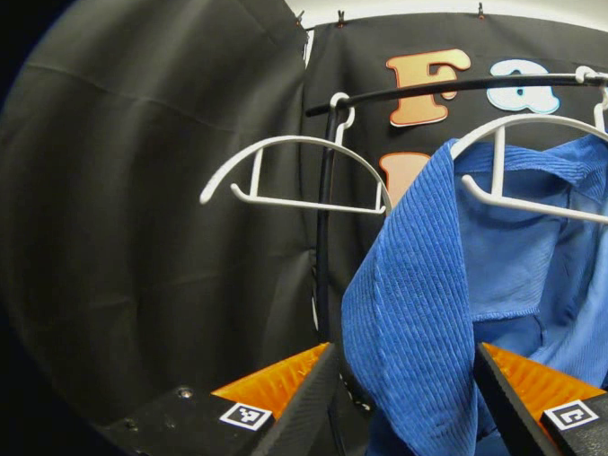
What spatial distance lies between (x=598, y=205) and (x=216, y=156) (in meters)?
0.675

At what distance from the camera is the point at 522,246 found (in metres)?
0.172

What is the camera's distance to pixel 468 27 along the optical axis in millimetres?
646

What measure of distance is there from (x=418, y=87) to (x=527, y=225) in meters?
0.235

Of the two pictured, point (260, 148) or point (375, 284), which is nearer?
point (375, 284)

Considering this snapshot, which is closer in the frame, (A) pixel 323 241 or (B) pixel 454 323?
(B) pixel 454 323

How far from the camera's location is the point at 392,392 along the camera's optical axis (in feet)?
0.366

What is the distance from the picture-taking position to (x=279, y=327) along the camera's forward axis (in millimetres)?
790

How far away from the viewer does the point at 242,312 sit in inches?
26.83

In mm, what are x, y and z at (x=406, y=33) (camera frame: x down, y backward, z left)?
(-795, -763, -288)

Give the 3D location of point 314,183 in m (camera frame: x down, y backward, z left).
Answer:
(-0.154, -0.879, -0.030)

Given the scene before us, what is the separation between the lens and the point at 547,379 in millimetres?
69

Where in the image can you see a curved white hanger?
[499, 164]

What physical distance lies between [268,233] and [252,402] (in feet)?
2.317

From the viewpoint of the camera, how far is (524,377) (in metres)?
0.077

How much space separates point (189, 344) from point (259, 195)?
445mm

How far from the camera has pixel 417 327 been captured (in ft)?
0.395

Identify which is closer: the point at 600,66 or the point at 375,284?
the point at 375,284
